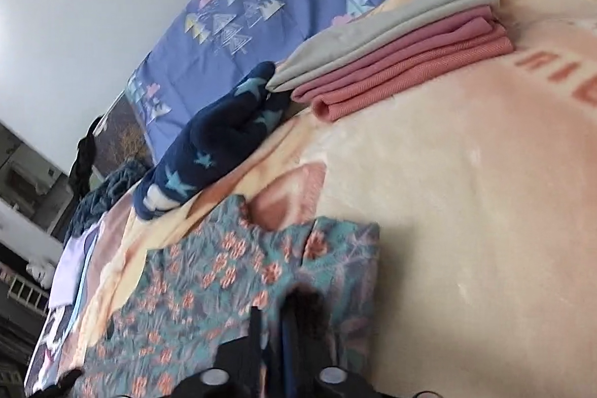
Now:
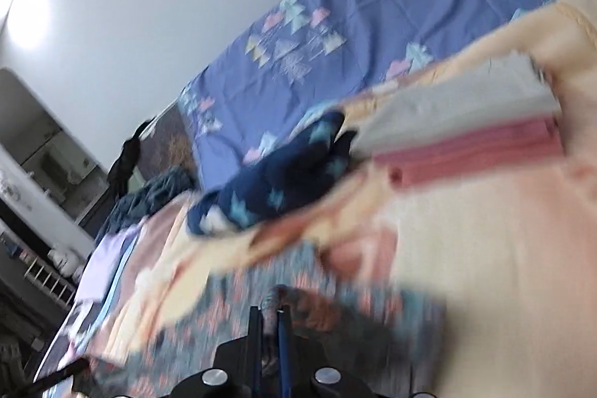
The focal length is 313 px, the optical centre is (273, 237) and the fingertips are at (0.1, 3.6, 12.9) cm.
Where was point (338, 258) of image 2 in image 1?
[264, 206]
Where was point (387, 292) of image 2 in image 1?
[310, 231]
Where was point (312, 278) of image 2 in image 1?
[238, 233]
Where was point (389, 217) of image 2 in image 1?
[315, 152]
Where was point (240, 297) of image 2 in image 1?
[175, 271]
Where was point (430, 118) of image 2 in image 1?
[353, 40]
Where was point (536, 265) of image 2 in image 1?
[499, 165]
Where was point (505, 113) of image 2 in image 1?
[435, 15]
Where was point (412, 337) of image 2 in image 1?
[338, 279]
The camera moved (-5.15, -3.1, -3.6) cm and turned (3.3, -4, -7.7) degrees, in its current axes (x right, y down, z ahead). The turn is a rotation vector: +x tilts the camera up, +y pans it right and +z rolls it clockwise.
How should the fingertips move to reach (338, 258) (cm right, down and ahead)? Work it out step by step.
Same point in image 1: (264, 206)
Lens distortion: small
Without the rotation = (264, 206) rotated by (-3.3, 4, 7.7) degrees = (289, 225)
Disparity in x = 289 - 338 = -49 px
Pixels from centre = 289 - 273 = 16 px
Depth = (focal length * move right - pixels from centre * move ahead) / disparity = (313 * (-5.15) - 16 * (-3.6)) / (-49) = (-1611.95 - (-57.6)) / (-49) = -1554.35 / (-49) = 31.7 cm
Right of the camera = (x - centre x) * depth / focal length = (338 - 273) * 31.7 / 313 = 6.6 cm
Down from the camera = (y - centre y) * depth / focal length = (258 - 237) * 31.7 / 313 = 2.1 cm
Offset = (right, down, depth) - fingertips = (6.6, 2.1, 31.7) - (0.1, 3.6, 12.9) = (6.5, -1.5, 18.8) cm
If I closed now, would that point be between the fingertips? no
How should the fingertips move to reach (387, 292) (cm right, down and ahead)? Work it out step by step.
Same point in image 1: (310, 231)
Lens distortion: too large to triangulate
Depth: about 22.8 cm
Right of the camera: about 8.8 cm
Down from the camera: about 4.2 cm
Offset = (right, down, depth) - fingertips = (8.8, 4.2, 22.8) - (0.1, 3.6, 12.9) = (8.7, 0.6, 9.9) cm
If I closed now, would that point be between the fingertips? no
